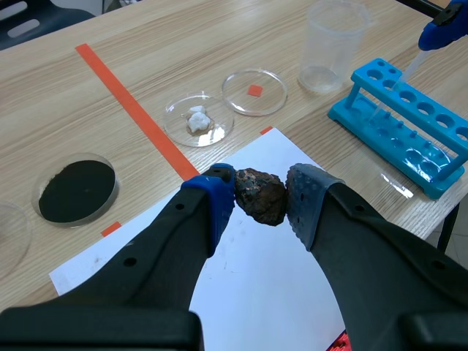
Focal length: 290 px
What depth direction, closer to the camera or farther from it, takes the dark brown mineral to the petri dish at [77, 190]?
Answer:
Farther
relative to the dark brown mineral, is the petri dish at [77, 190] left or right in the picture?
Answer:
Left
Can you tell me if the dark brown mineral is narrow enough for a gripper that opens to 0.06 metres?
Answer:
Yes
